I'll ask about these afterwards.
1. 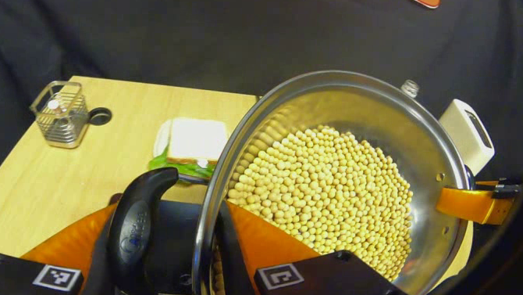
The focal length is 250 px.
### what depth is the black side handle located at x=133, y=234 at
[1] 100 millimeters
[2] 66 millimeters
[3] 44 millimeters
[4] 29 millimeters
1

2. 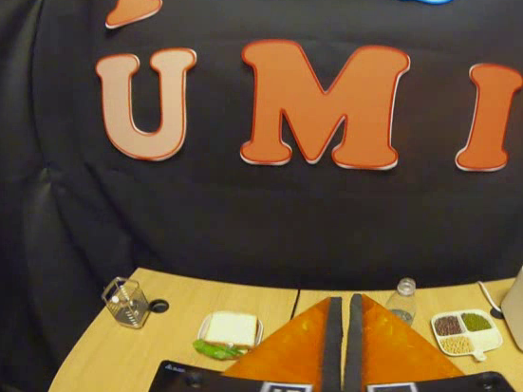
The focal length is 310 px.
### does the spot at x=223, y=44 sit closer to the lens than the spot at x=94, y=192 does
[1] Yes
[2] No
1

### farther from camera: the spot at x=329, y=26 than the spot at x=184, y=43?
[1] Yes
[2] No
2

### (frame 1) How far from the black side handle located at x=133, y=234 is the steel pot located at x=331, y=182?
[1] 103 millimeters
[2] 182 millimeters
2

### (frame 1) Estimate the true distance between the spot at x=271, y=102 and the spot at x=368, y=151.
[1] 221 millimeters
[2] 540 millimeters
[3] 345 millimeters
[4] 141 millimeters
4

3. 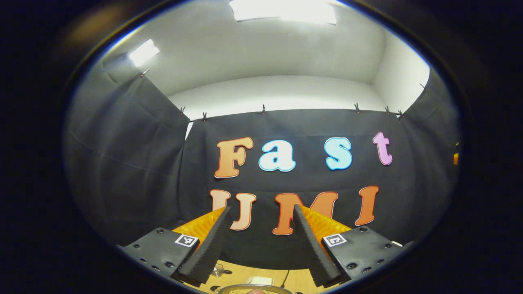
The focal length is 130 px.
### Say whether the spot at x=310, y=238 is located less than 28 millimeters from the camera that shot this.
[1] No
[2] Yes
1

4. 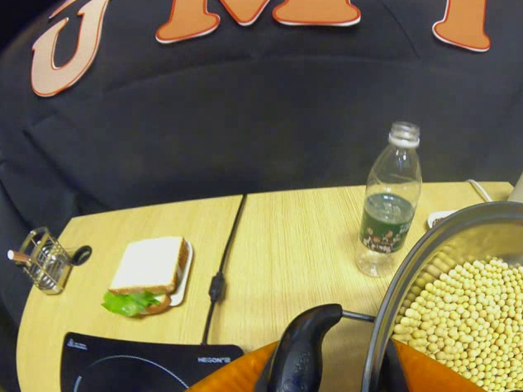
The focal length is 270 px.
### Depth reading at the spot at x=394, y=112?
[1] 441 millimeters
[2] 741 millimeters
1

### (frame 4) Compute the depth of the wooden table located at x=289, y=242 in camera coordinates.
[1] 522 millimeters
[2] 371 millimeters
2

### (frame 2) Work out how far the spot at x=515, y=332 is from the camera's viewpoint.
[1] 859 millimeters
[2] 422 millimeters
2

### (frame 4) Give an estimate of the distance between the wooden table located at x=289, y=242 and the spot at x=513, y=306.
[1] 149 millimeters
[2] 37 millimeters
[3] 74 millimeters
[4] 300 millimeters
4

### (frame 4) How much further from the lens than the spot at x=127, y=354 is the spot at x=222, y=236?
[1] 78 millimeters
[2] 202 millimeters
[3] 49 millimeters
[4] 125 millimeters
2

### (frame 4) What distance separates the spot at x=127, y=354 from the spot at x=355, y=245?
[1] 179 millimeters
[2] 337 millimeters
2

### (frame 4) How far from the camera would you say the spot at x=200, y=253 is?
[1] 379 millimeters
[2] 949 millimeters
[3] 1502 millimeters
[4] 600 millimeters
1

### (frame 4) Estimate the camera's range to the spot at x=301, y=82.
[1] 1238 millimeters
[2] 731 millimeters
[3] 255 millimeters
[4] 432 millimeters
4

